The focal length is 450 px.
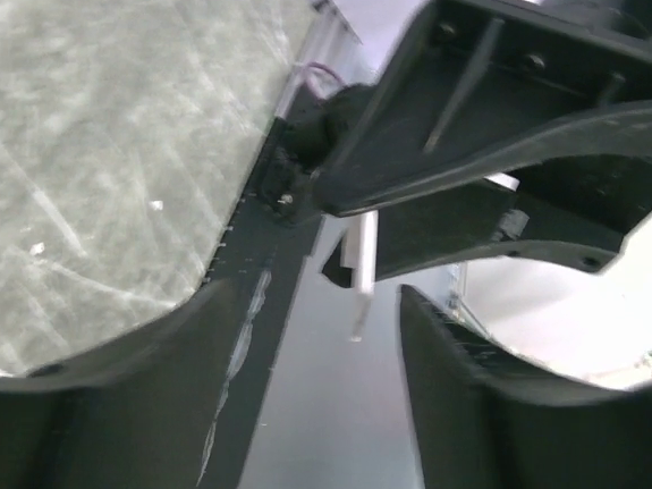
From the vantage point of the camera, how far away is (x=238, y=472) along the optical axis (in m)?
0.422

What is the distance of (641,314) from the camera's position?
1.096m

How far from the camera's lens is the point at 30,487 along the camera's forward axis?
0.054m

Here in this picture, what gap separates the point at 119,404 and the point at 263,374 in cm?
41.5

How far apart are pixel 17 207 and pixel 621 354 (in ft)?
4.473

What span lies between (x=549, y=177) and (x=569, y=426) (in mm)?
154

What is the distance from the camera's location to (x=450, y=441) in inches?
3.24

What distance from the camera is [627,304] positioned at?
1.100 metres

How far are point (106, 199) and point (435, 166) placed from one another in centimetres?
32.5

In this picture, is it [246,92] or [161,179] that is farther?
[246,92]

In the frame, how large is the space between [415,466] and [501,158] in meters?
0.655

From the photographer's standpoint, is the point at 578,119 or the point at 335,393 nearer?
the point at 578,119

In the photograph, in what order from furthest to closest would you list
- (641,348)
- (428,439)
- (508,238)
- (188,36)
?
(641,348) → (188,36) → (508,238) → (428,439)

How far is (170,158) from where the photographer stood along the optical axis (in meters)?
0.425

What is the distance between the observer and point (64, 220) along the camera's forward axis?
0.341 metres

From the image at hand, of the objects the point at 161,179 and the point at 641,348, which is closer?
the point at 161,179

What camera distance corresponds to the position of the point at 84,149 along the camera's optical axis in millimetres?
362

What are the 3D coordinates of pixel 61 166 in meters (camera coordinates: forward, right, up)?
(0.346, -0.206, 0.061)

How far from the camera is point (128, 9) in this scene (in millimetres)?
414

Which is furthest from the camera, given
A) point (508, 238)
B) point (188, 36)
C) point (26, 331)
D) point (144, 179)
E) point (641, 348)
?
point (641, 348)

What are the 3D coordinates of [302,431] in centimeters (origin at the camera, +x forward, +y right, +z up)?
(49.8, -2.7, -21.0)

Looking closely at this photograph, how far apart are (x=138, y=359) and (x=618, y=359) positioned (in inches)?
55.18

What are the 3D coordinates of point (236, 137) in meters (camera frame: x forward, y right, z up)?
(0.496, -0.100, 0.119)
